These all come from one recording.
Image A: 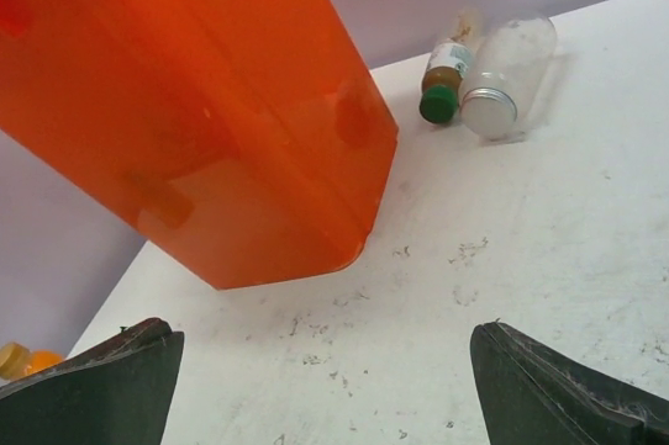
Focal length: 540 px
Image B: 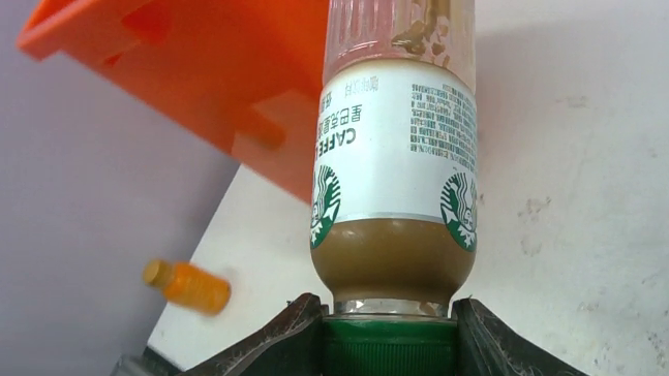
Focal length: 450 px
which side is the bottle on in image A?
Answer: right
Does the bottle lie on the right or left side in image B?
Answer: left
